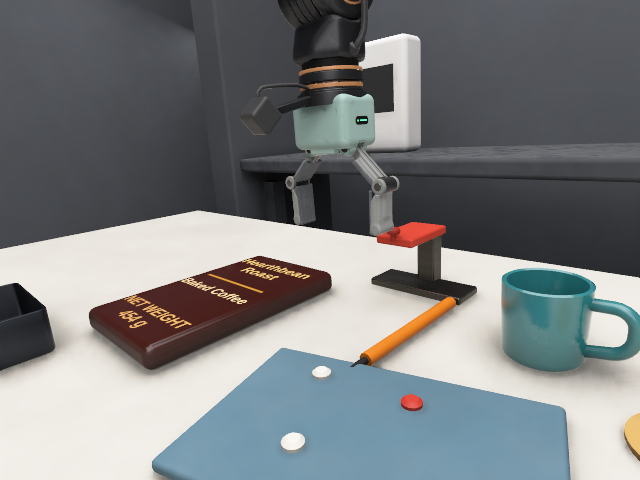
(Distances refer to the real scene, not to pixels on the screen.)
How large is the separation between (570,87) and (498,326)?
1.027m

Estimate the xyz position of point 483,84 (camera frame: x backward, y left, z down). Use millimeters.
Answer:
(-1322, -518, -493)

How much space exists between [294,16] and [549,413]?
395 millimetres

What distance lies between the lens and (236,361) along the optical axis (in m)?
0.402

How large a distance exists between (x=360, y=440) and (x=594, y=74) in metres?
1.244

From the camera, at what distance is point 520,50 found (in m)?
1.228

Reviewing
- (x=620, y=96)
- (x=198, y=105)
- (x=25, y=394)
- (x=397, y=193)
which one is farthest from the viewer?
(x=198, y=105)

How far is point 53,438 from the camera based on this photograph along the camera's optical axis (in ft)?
1.022

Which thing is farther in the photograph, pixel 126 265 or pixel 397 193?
pixel 397 193

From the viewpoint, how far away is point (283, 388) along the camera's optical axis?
0.337 meters

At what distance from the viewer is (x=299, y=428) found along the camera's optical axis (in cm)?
29.0

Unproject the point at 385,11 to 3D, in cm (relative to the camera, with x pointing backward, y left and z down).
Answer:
(-149.9, -23.5, -82.1)

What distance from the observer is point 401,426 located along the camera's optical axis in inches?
11.25

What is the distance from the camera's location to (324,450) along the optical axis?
269 mm

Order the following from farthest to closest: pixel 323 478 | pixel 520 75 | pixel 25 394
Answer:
1. pixel 520 75
2. pixel 25 394
3. pixel 323 478

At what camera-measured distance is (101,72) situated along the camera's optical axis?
1730 millimetres

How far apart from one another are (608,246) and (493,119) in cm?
50.3

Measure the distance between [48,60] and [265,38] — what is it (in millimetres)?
890

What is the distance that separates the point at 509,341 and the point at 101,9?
1.989 meters

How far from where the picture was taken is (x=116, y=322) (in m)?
0.442

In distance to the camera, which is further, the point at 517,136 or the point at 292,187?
the point at 517,136

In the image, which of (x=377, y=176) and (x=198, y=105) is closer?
(x=377, y=176)

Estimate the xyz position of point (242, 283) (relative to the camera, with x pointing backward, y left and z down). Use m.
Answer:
(-0.534, 0.099, 0.056)
